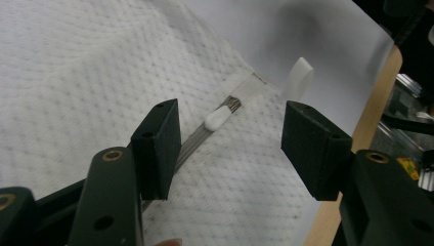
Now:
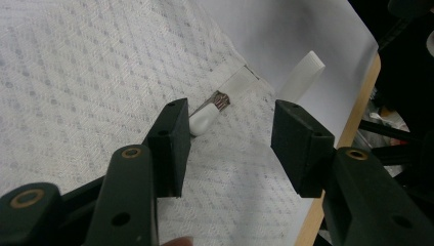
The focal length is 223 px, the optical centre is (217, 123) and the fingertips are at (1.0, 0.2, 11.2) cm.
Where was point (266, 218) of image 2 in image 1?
[276, 212]
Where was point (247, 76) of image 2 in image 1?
[255, 82]
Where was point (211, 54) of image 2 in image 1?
[223, 67]
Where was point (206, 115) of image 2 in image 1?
[220, 115]
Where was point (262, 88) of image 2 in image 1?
[269, 91]
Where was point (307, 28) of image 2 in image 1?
[314, 35]
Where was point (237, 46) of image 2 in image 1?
[246, 58]
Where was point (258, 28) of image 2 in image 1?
[265, 41]
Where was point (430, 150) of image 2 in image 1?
out of view
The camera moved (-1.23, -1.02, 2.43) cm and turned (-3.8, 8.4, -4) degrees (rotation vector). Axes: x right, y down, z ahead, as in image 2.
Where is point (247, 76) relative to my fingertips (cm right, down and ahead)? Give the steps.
Match in image 1: (255, 82)
Lens distortion: small
Without the rotation = (255, 82) rotated by (3.8, -8.4, 4) degrees = (226, 69)
Parallax in x = 226 - 247 = -21 px
Pixels from centre = 226 - 217 = 9 px
Depth = (focal length * move right - pixels from centre * move ahead) / parallax = (223 * (-1.23) - 9 * 2.43) / (-21) = (-274.29 - 21.87) / (-21) = -296.16 / (-21) = 14.1 cm
Right of the camera = (x - centre x) * depth / focal length = (247 - 217) * 14.1 / 223 = 1.9 cm
Down from the camera = (y - centre y) * depth / focal length = (76 - 123) * 14.1 / 223 = -3.0 cm
From the fingertips = (right, down, depth) - fingertips = (1.9, -3.0, 14.1) - (1.0, 0.2, 11.2) = (0.9, -3.2, 2.9) cm
Between the fingers? no
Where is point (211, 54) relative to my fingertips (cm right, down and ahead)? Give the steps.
Match in image 1: (223, 67)
Lens distortion: small
Without the rotation = (223, 67) rotated by (3.8, -8.4, 4) degrees = (195, 50)
Parallax in x = 195 - 211 = -16 px
Pixels from centre = 195 - 217 = -22 px
Depth = (focal length * move right - pixels from centre * move ahead) / parallax = (223 * (-1.23) - (-22) * 2.43) / (-16) = (-274.29 - (-53.46)) / (-16) = -220.83 / (-16) = 13.8 cm
Right of the camera = (x - centre x) * depth / focal length = (211 - 217) * 13.8 / 223 = -0.4 cm
Down from the camera = (y - centre y) * depth / focal length = (54 - 123) * 13.8 / 223 = -4.3 cm
From the fingertips = (right, down, depth) - fingertips = (-0.4, -4.3, 13.8) - (1.0, 0.2, 11.2) = (-1.4, -4.5, 2.6) cm
Between the fingers? no
